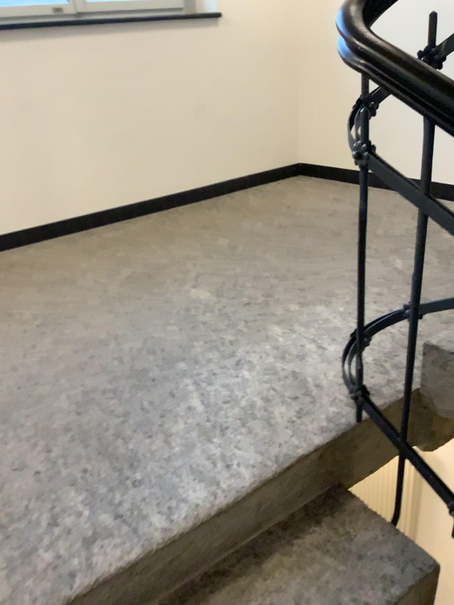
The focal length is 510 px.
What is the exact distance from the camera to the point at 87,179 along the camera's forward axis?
9.73 feet

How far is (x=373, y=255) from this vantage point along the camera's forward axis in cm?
218

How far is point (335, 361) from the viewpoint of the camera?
1.56 meters

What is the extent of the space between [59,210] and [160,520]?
225 cm

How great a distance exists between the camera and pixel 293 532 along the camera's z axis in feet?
3.90

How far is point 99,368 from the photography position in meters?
1.62

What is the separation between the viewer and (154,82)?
3012mm

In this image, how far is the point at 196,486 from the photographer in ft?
3.73

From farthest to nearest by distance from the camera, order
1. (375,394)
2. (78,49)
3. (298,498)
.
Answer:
(78,49)
(375,394)
(298,498)

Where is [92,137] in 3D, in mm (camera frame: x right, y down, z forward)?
(-763, -907, 2902)

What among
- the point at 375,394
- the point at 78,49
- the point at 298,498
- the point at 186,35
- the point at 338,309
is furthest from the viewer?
the point at 186,35

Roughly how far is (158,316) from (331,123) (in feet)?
7.25

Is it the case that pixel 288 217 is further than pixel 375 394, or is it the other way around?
pixel 288 217

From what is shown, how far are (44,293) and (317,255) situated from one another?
1.23 meters

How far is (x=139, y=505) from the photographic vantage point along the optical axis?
1103 millimetres

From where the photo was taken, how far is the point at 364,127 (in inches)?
41.7

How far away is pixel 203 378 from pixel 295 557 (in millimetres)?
564

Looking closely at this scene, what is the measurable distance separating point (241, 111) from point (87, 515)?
2.92 meters

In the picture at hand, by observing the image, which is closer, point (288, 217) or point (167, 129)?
point (288, 217)

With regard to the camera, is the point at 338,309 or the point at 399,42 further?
the point at 399,42

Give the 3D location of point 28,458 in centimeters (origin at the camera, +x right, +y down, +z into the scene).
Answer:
(-50, 41, 127)

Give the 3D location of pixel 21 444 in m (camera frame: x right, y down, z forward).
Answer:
(-0.53, 0.39, 1.33)

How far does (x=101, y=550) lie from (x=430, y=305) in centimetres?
81
